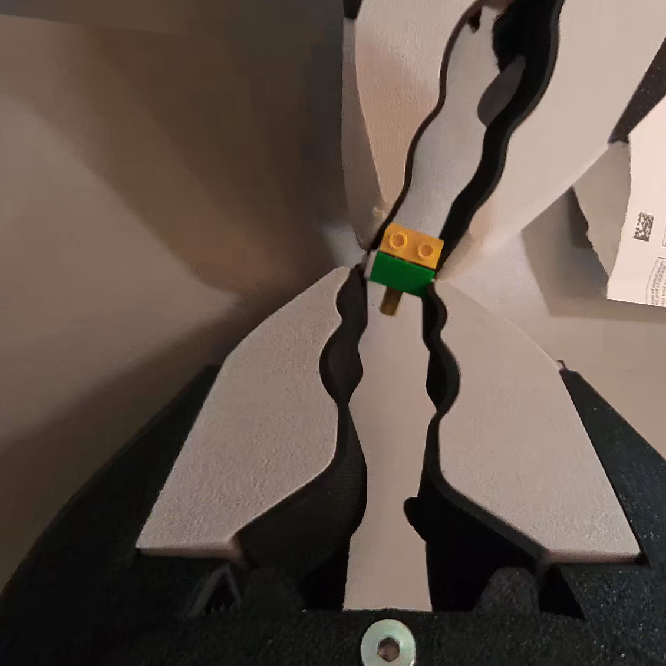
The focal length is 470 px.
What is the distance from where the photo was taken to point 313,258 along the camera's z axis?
0.518 ft

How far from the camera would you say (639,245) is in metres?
0.174

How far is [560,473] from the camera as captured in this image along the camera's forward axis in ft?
0.228

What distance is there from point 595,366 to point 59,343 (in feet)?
0.637

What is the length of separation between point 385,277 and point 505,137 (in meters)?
0.046

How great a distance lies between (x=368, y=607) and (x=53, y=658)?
117 mm

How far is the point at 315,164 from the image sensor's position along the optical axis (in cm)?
16.1

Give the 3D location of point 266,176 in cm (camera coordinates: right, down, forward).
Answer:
(-1.9, -5.1, 15.5)

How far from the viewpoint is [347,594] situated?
0.499 ft

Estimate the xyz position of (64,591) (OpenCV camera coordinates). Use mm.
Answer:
(-32, 31, 64)

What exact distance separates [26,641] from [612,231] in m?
0.199

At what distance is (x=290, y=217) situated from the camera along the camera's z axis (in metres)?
0.157

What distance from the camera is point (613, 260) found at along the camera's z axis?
0.567 ft

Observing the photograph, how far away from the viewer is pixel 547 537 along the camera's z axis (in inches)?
2.42

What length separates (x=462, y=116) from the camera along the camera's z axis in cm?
18.1

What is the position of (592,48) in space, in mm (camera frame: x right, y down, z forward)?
(60, -65, 100)
